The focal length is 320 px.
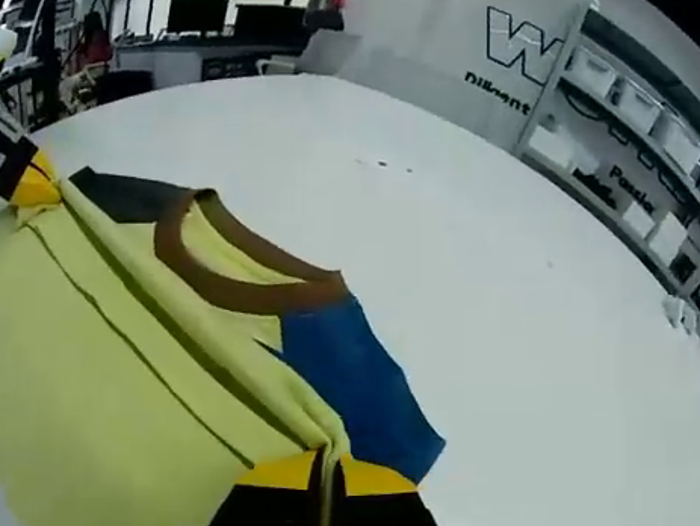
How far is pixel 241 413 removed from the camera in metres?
0.112

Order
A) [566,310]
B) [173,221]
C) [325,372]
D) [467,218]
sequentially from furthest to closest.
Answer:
[467,218], [566,310], [173,221], [325,372]

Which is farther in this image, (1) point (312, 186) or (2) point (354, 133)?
(2) point (354, 133)

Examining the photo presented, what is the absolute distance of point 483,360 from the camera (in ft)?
0.601

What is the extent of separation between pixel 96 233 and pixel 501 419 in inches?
10.79

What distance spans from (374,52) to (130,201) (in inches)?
39.53

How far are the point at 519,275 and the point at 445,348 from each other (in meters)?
0.149

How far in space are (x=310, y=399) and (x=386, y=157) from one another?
13.52 inches

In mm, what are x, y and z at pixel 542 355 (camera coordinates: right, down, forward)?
(148, 64, 204)

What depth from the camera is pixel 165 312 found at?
0.437 feet

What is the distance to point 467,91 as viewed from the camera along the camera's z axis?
0.867m

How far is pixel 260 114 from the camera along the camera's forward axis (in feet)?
1.396

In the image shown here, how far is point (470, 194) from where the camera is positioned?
395 mm

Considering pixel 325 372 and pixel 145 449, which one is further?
pixel 325 372

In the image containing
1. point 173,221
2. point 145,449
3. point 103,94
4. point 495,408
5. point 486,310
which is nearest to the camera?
point 145,449

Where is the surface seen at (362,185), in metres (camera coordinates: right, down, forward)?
(0.013, -0.078, 0.312)

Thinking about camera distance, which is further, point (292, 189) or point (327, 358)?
point (292, 189)

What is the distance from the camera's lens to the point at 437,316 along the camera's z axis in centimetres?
20.0

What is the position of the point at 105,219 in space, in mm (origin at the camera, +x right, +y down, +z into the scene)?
(-155, -35, 161)

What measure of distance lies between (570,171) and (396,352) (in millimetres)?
2039

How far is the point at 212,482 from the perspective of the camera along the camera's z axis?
8.8 centimetres

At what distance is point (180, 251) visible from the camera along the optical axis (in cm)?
17.4

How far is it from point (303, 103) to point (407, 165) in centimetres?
26.0
